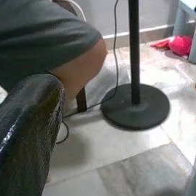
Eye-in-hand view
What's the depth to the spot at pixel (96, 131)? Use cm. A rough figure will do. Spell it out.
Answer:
one hundred twenty-five centimetres
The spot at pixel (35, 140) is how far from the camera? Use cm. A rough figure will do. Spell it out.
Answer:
eight centimetres
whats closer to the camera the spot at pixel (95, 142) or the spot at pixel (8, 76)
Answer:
the spot at pixel (8, 76)
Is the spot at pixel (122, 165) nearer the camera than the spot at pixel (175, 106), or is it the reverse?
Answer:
the spot at pixel (122, 165)
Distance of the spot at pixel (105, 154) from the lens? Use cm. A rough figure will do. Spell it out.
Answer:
one hundred fifteen centimetres
